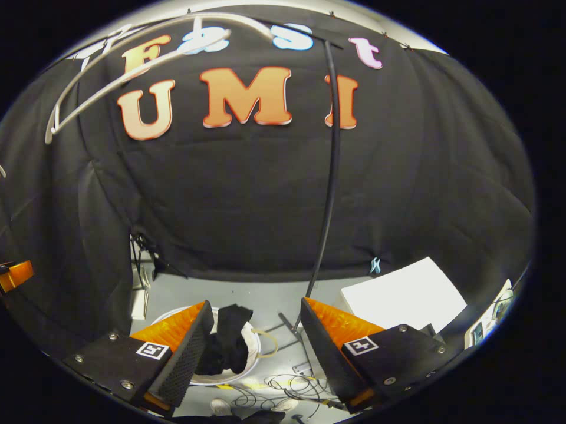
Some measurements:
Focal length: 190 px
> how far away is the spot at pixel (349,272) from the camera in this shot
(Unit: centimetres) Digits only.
129.0
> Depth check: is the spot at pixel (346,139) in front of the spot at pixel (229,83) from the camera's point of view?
no
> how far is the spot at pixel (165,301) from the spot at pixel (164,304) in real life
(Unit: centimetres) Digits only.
2.1
